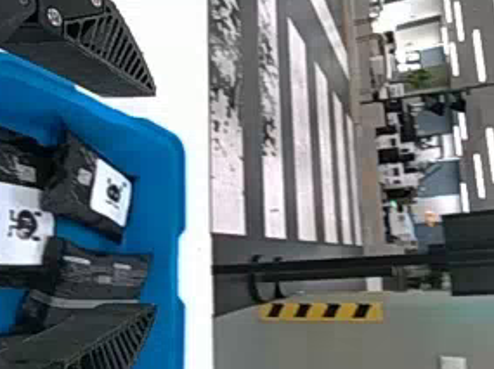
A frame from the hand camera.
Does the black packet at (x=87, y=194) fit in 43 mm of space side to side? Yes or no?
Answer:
No.
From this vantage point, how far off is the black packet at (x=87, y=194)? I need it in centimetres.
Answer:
36.9 cm.
